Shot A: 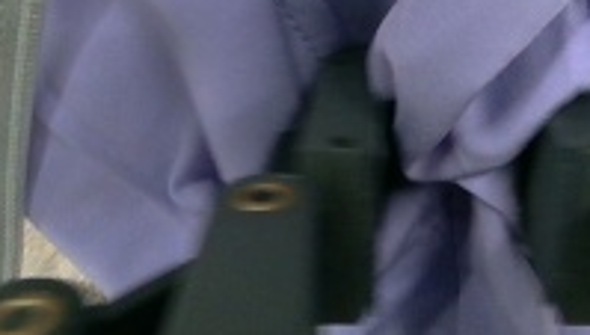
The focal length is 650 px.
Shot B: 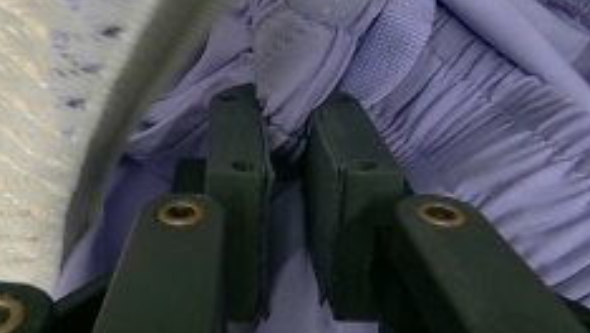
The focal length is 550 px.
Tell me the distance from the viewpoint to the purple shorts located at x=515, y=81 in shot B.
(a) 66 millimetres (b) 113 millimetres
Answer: (b) 113 millimetres
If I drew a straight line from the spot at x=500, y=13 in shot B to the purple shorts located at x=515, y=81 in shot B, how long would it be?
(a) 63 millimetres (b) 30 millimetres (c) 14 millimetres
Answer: (c) 14 millimetres
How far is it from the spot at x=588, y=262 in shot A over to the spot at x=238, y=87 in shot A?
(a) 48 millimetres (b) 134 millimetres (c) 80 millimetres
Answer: (a) 48 millimetres
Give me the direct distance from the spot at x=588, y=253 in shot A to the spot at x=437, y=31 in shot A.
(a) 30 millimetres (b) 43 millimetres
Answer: (a) 30 millimetres
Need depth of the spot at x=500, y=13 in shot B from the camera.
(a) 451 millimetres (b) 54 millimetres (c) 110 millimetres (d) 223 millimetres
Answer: (c) 110 millimetres
